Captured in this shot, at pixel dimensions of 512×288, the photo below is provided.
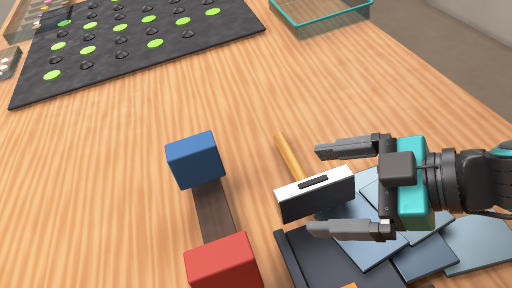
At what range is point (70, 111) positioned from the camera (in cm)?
113.0

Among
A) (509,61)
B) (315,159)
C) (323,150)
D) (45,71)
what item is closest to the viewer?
(323,150)

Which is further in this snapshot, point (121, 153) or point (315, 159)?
point (121, 153)

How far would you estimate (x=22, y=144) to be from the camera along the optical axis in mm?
1048

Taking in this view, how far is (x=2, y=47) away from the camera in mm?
1615

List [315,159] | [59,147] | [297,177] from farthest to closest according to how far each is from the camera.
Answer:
[59,147], [315,159], [297,177]

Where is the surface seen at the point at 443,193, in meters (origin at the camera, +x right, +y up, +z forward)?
(0.188, -0.050, 0.391)

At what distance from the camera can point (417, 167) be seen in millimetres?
400

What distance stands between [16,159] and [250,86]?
63.5cm

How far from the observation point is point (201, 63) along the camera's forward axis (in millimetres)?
1197

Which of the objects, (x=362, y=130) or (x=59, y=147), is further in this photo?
(x=59, y=147)

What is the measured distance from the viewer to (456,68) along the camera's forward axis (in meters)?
2.125

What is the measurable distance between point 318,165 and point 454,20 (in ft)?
7.299

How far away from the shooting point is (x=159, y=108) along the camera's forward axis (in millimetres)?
1054

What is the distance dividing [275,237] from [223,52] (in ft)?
2.452

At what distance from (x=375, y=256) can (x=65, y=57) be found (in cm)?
126.3

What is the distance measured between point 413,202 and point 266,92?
664 mm

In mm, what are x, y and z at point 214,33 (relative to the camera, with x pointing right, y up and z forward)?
(-139, 369, 1300)

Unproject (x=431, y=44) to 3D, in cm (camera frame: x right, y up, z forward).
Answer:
(105.8, 60.0, 234.5)

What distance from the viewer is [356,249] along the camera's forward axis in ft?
1.958

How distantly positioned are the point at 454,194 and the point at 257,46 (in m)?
0.921

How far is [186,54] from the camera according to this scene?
1.236 meters

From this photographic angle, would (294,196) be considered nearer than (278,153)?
Yes
